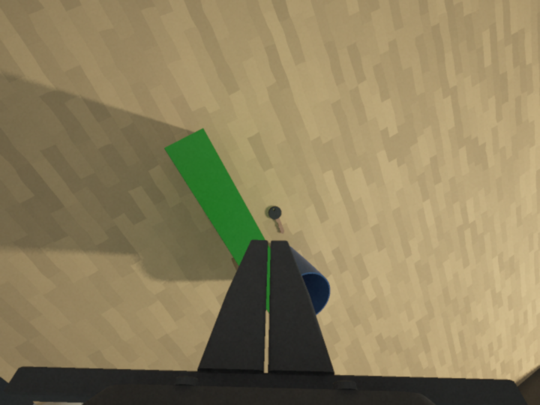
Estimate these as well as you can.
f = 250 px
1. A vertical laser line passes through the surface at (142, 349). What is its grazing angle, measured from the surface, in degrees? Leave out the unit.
90
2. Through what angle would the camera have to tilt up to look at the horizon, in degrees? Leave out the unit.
67
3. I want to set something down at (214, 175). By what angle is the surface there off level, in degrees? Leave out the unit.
0
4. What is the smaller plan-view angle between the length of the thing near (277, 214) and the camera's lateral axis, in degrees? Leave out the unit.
60
